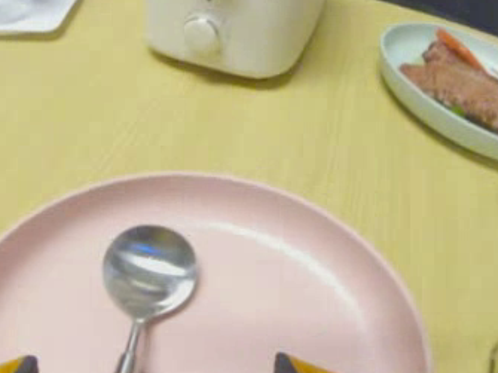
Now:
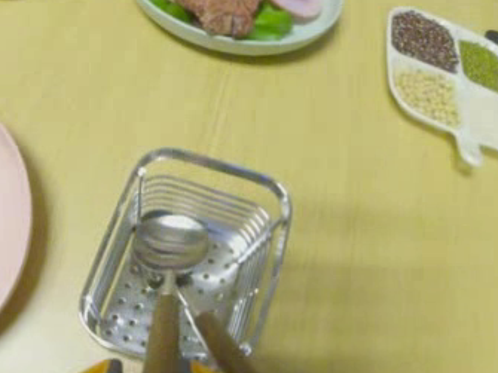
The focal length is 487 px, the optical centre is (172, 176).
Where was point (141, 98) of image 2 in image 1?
[449, 208]
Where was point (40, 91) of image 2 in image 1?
[338, 196]
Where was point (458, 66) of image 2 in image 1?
out of view
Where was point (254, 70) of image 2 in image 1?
out of view
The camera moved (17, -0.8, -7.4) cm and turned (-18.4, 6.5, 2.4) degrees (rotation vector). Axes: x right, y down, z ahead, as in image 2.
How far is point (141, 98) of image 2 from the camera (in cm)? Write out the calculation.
Same point in image 1: (449, 208)
Lens distortion: too large to triangulate
Depth by eye ≈ 36.5 cm
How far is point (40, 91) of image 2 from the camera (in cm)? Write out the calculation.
Same point in image 1: (338, 196)
Lens distortion: too large to triangulate
Depth by eye ≈ 36.2 cm
